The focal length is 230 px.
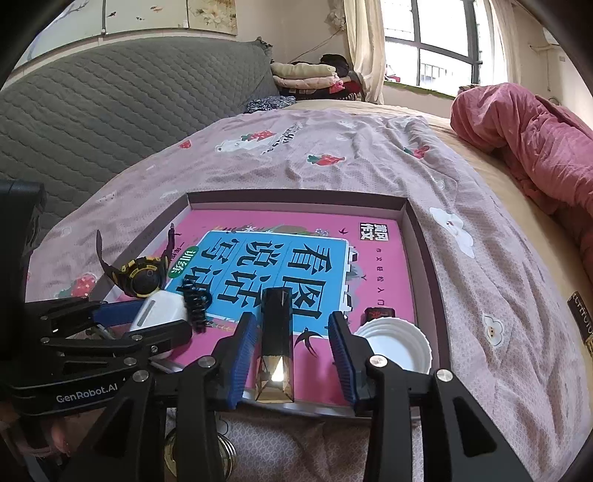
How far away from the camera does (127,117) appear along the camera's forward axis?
508mm

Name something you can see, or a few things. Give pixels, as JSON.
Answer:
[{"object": "dark-framed window", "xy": [437, 48]}, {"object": "grey quilted headboard", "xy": [111, 111]}]

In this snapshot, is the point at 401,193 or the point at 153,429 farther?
the point at 401,193

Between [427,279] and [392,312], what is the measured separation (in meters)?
0.04

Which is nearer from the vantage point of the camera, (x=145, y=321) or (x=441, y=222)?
(x=145, y=321)

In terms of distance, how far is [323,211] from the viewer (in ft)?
0.89

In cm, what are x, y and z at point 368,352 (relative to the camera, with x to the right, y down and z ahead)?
(3.0, 3.8, 8.4)

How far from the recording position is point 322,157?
419 mm

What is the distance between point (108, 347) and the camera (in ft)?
0.27

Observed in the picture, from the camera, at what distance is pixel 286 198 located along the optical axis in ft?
0.90

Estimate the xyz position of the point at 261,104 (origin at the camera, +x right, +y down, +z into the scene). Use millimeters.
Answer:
(-202, -935, 1127)

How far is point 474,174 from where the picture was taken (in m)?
0.38

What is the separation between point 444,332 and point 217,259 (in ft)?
0.69

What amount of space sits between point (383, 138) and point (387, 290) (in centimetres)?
50.3

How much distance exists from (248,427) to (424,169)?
1.560 feet

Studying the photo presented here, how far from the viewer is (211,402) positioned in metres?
0.06

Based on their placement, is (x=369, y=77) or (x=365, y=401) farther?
(x=369, y=77)

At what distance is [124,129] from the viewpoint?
1.687 feet
